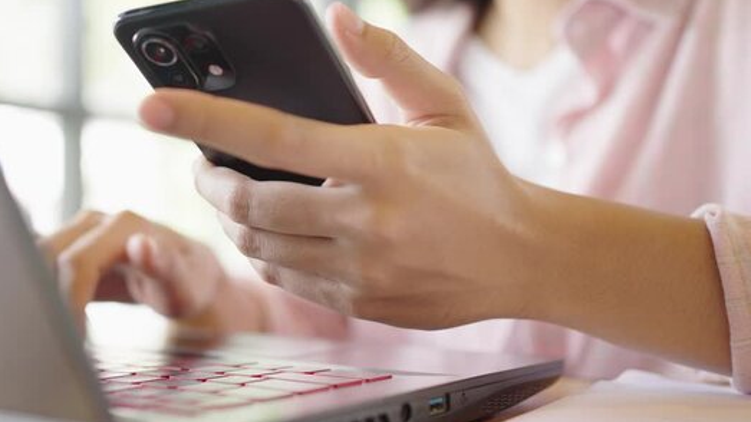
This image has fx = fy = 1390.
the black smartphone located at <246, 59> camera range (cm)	51.4
